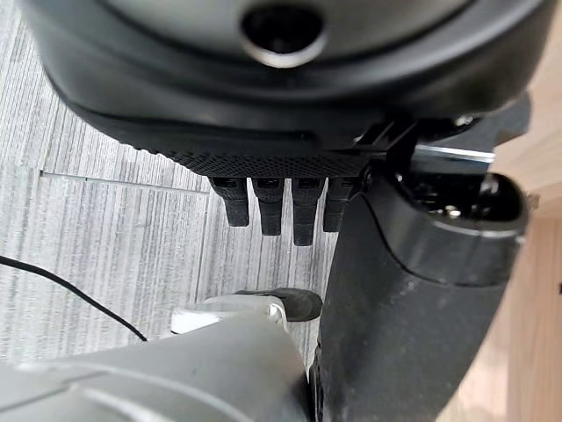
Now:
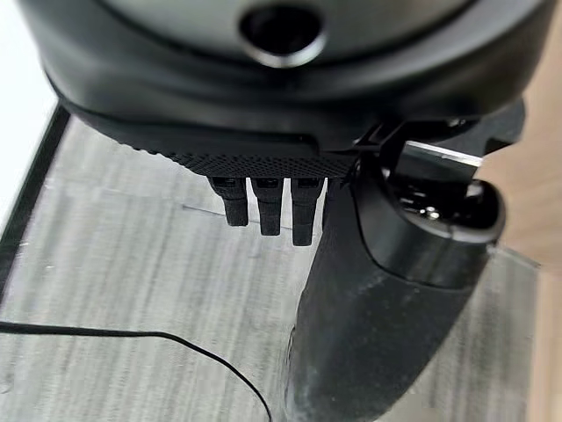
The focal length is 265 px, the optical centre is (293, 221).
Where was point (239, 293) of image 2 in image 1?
[144, 285]
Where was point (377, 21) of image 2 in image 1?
on the gripper
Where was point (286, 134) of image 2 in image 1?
on the gripper
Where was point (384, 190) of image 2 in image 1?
on the gripper
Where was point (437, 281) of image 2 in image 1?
on the gripper
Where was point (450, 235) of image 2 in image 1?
moved
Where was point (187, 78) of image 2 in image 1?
on the gripper
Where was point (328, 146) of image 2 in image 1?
on the gripper
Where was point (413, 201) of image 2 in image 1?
on the gripper
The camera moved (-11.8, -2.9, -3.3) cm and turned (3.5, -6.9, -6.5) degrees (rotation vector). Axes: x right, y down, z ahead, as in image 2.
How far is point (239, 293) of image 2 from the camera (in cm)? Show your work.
Same point in image 1: (144, 285)
Lens distortion: small
Without the rotation = (144, 285) rotated by (-3.5, 6.9, 6.5) degrees = (175, 283)
Shift in x = 175 - 239 = -64 px
Pixels from centre = 175 - 293 = -118 px
Depth = (focal length * move right - pixels from centre * move ahead) / shift = (265 * (-11.8) - (-118) * (-3.3)) / (-64) = (-3127 - 389.4) / (-64) = -3516.4 / (-64) = 54.9 cm
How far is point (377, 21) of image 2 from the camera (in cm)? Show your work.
Same point in image 1: it moves with the camera, so can't triangulate
Depth by eye ~ 4.1 cm
